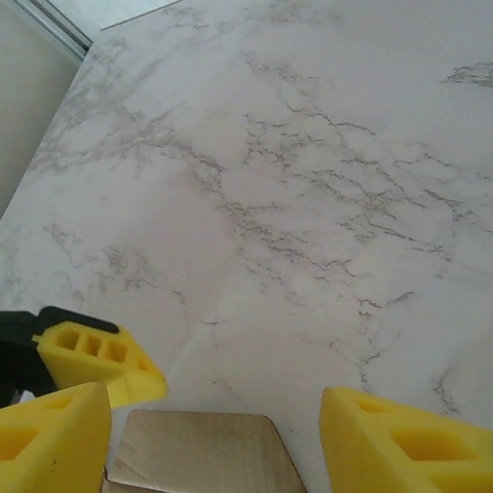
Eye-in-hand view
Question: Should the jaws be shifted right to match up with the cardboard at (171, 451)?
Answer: no

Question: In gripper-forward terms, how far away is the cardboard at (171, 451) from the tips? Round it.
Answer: Along the tool axis, the cardboard at (171, 451) sits beyond the tool tip by 11cm.

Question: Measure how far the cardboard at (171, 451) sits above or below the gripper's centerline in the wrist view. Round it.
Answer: According to the wrist camera, the cardboard at (171, 451) sits relative to the claw's center line at 15cm down.

